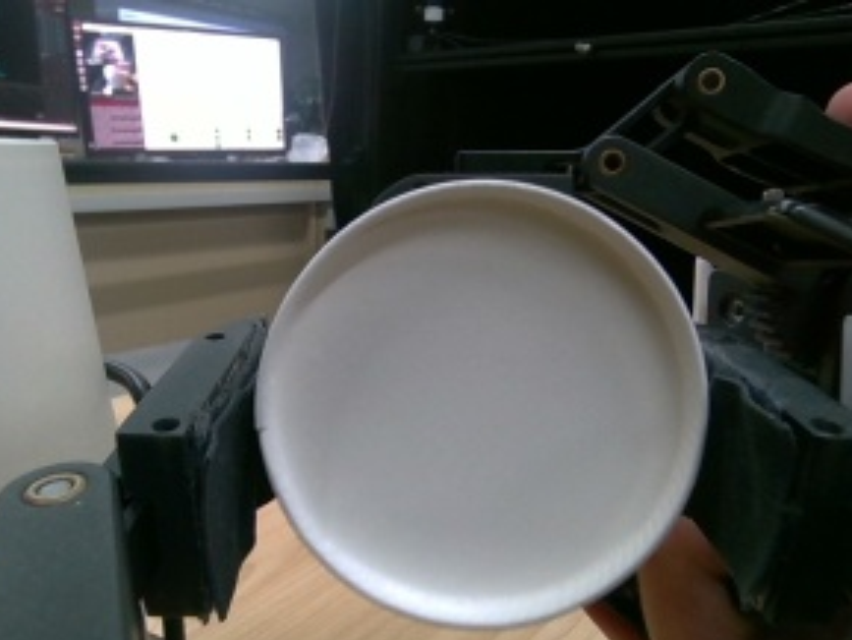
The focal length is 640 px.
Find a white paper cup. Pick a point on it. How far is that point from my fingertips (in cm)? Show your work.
Where the fingertips would meet: pixel (456, 390), depth ~ 11.2 cm
White paper cup: pixel (482, 399), depth ~ 8.7 cm
Forward = object depth - fingertip depth = 8.7 - 11.2 = -2.5 cm
Right of the fingertips ~ 0.1 cm
Down from the fingertips ~ 0.0 cm
Total distance = sqrt(forward**2 + right**2 + down**2) = sqrt((-2.5)**2 + 0.1**2 + 0.0**2) = 2.5 cm
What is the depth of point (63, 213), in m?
0.161
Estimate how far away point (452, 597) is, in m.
0.082
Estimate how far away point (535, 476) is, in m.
0.085
